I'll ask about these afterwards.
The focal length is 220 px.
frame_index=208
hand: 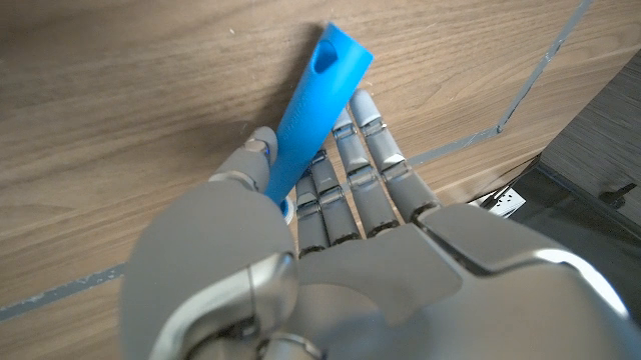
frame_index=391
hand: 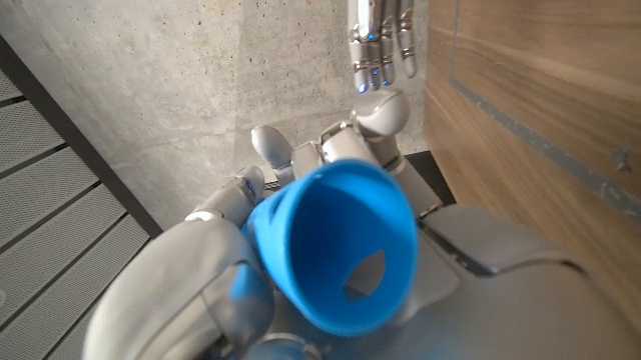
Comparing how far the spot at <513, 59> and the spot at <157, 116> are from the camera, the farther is the spot at <157, 116>.
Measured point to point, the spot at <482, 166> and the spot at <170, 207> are 1438 mm apart.
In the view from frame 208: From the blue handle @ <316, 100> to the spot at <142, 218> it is 140 mm.
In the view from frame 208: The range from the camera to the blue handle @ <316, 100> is 109 mm.
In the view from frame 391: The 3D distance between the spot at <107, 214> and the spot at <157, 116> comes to 577 mm.
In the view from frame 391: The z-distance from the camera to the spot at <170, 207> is 1278 mm.
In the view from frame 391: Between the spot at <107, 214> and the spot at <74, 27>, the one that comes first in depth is the spot at <74, 27>.
